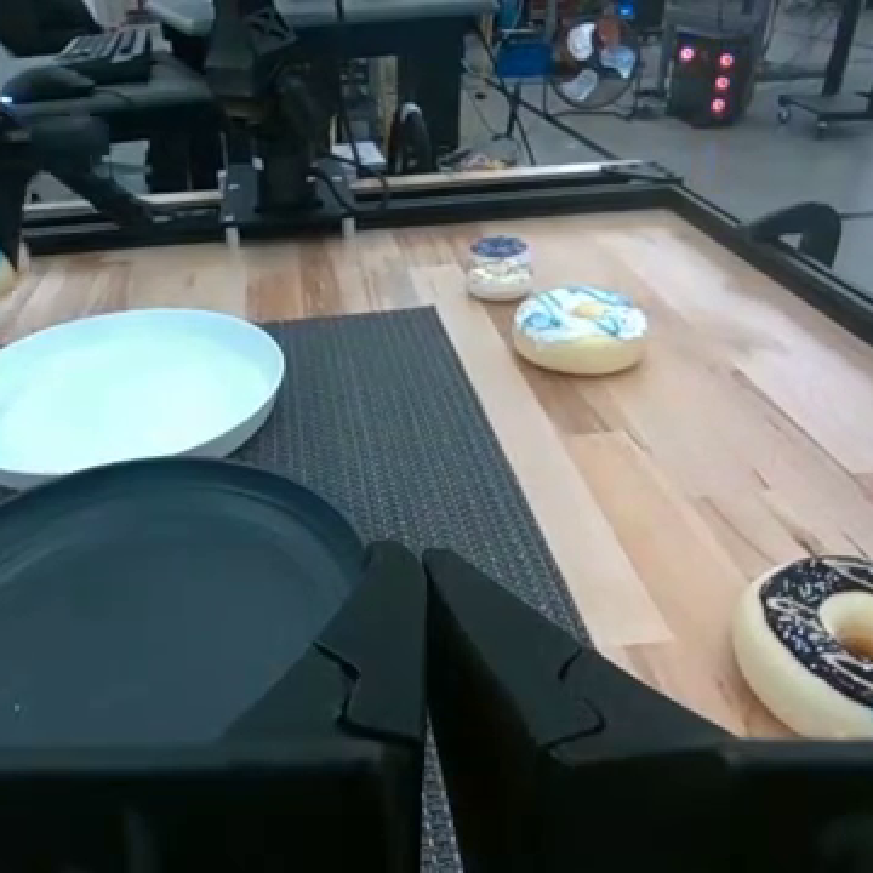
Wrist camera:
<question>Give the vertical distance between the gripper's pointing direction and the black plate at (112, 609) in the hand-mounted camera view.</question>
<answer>down 12.2 cm</answer>
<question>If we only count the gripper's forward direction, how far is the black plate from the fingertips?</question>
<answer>around 18.2 cm</answer>
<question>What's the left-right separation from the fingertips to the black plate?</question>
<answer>left 10.6 cm</answer>
